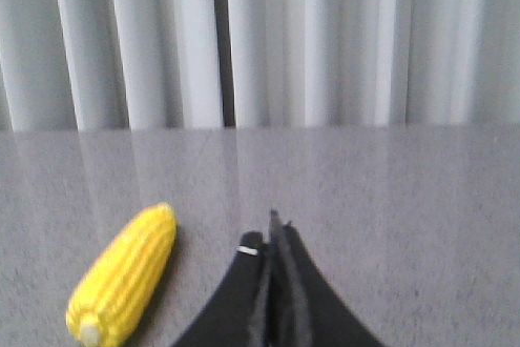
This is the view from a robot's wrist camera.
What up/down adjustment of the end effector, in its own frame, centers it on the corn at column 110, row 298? down: 169 mm
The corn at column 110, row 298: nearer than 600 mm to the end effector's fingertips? yep
